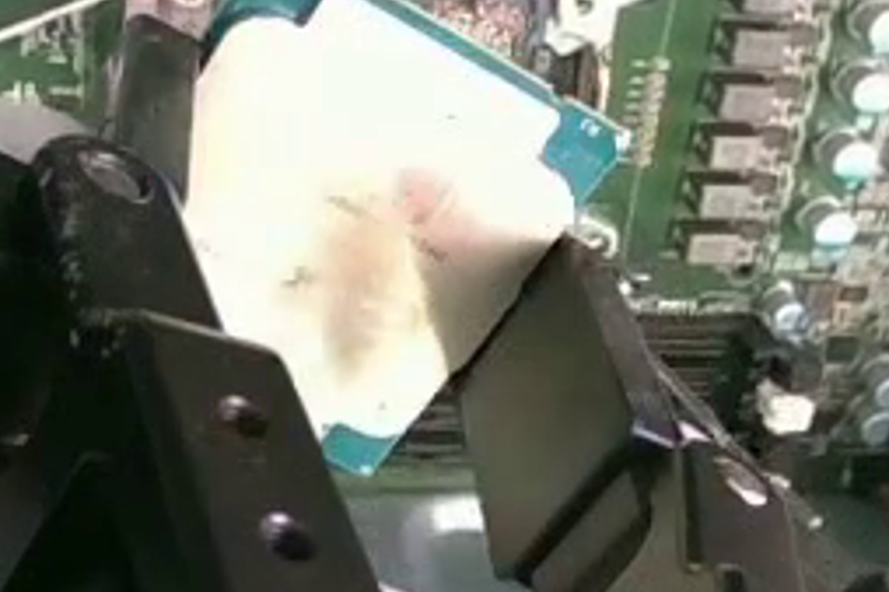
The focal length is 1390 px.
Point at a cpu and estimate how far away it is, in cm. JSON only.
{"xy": [369, 225], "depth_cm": 14.1}
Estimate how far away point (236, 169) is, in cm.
13.8
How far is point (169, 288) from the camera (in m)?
0.102
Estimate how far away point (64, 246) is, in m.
0.101
